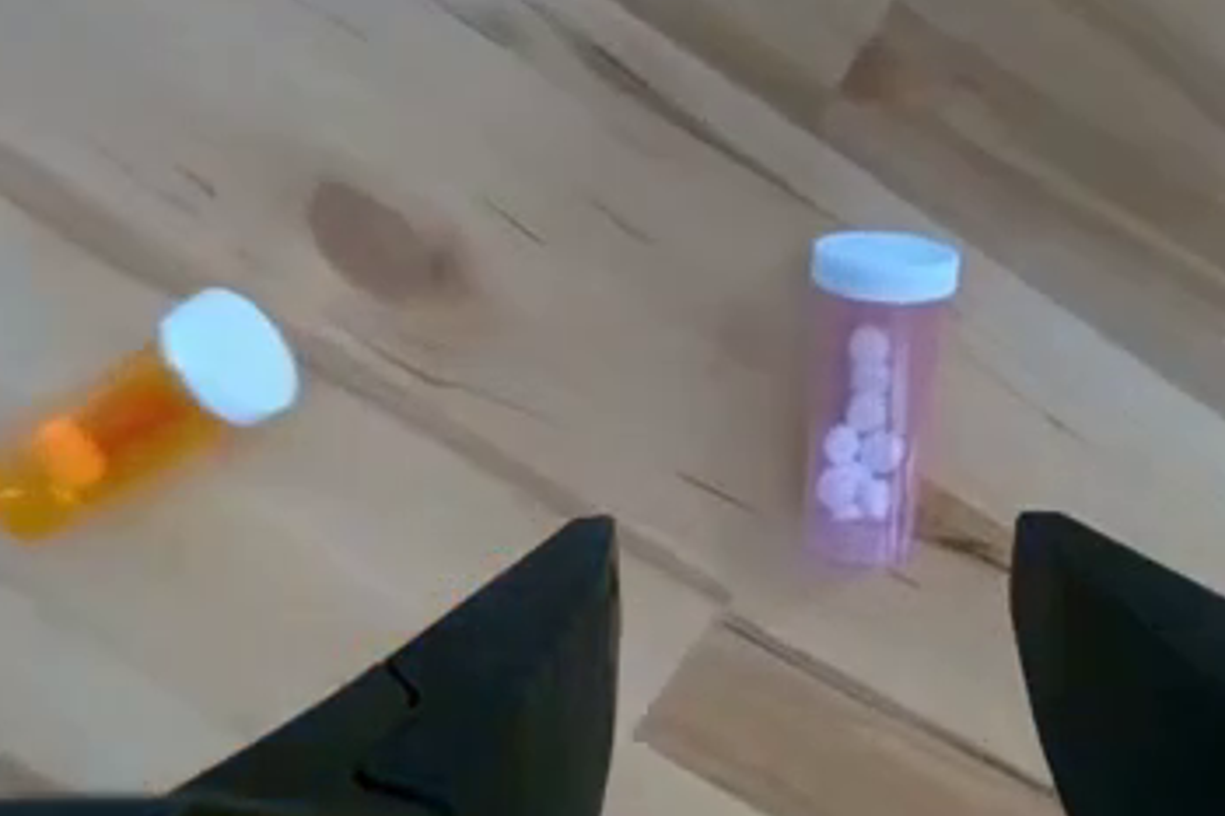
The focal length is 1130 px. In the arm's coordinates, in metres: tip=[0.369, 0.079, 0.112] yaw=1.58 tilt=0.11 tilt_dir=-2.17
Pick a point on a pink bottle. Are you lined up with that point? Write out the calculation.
Pink bottle: at (869, 400)
Where the gripper would land: (841, 291)
Gap right in the picture ≈ 0.006 m
Gap up in the picture ≈ -0.022 m
Picture right, in the arm's axes = (cos(yaw), sin(yaw)) = (cos(1.58), sin(1.58)) = (-0.009, 1.000)
Picture up, in the arm's axes = (-sin(yaw), cos(yaw)) = (-1.000, -0.009)
Move = gap right × picture right + gap up × picture up = 0.006 × (-0.009, 1.000) + (-0.022) × (-1.000, -0.009) = (0.022, 0.006) m
Goal = tip + move = (0.369, 0.079) + (0.022, 0.006) = (0.391, 0.085) m
Length of the move = √(0.022² + 0.006²) = 0.023 m
Lined up (within 0.02 m)? 0.023 ≥ 0.02, so no
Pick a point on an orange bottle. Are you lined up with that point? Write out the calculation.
Orange bottle: at (127, 418)
Where the gripper would land: (841, 291)
Gap right in the picture ≈ -0.143 m
Gap up in the picture ≈ -0.028 m
Picture right, in the arm's axes = (cos(yaw), sin(yaw)) = (cos(1.58), sin(1.58)) = (-0.009, 1.000)
Picture up, in the arm's axes = (-sin(yaw), cos(yaw)) = (-1.000, -0.009)
Move = gap right × picture right + gap up × picture up = -0.143 × (-0.009, 1.000) + (-0.028) × (-1.000, -0.009) = (0.029, -0.143) m
Goal = tip + move = (0.369, 0.079) + (0.029, -0.143) = (0.398, -0.064) m
Length of the move = √(0.029² + (-0.143)²) = 0.146 m
Lined up (within 0.02 m)? 0.146 ≥ 0.02, so no
